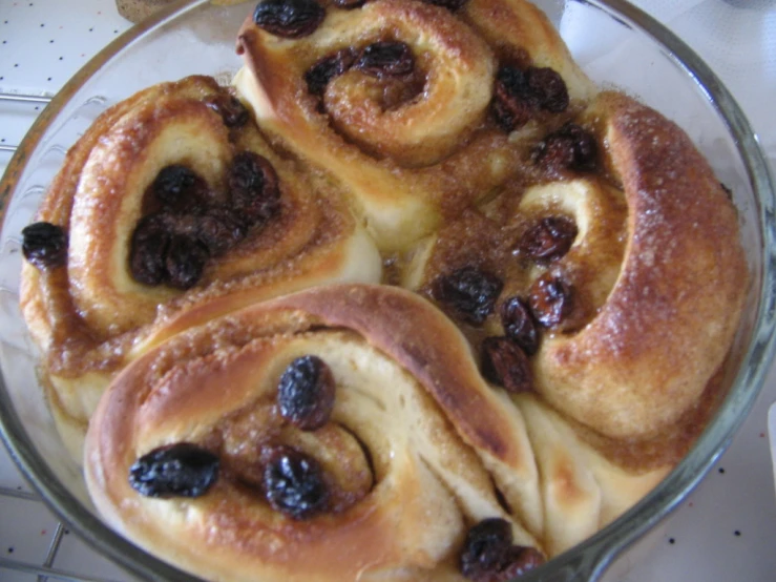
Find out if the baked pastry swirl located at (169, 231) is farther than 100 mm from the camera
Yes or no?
Yes.
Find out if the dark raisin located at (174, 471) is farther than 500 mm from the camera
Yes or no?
No.
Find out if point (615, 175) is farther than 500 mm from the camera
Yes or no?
No.
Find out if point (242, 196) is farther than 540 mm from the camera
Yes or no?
No.
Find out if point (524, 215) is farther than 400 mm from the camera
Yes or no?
No.
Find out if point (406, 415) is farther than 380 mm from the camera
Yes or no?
No.
